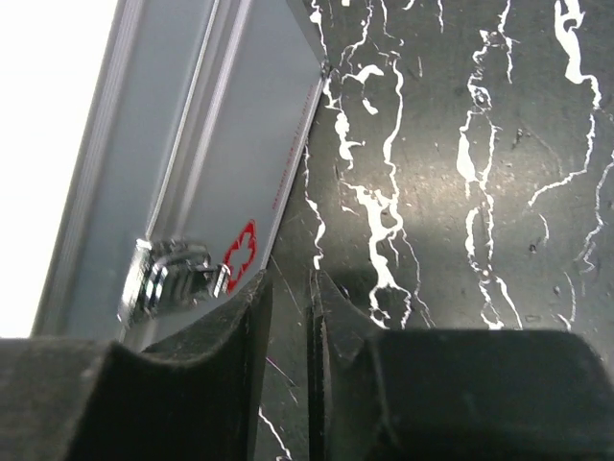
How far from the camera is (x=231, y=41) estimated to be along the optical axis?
0.409ft

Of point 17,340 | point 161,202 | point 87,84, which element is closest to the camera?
point 17,340

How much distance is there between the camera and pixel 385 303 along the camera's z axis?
226 mm

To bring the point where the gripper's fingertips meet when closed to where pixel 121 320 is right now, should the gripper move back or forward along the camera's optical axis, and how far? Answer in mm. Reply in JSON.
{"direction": "back", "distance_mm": 37}

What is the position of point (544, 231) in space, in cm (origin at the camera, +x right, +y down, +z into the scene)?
(12.9, -0.1, 20.4)

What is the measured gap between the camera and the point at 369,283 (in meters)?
0.228

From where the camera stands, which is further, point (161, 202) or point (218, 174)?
point (218, 174)

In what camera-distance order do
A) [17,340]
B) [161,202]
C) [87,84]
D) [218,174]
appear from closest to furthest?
1. [17,340]
2. [87,84]
3. [161,202]
4. [218,174]

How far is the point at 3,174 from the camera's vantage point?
93mm

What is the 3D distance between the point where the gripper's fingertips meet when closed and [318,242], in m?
0.088

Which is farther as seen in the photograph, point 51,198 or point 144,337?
point 144,337

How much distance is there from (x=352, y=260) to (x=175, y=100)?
0.150 m

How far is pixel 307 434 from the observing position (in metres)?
0.239

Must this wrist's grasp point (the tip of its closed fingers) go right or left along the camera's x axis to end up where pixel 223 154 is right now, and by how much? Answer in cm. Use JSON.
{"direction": "left", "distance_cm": 2.3}

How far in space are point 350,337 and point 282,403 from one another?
0.620 feet

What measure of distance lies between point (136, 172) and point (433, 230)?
16.7cm

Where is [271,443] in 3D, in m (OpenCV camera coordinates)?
(-0.024, 0.137, 0.246)

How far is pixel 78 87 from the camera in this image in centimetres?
8.6

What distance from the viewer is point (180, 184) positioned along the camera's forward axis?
12.1 cm

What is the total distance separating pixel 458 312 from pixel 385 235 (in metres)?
0.060

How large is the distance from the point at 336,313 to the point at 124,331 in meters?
0.067

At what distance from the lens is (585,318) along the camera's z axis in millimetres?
199

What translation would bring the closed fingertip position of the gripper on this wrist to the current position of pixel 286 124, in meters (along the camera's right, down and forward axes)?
(-0.003, -0.072, 0.042)

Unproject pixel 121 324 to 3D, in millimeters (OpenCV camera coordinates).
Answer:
(-56, 27, 113)

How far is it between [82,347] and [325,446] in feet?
0.199

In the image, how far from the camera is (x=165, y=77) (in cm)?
10.0
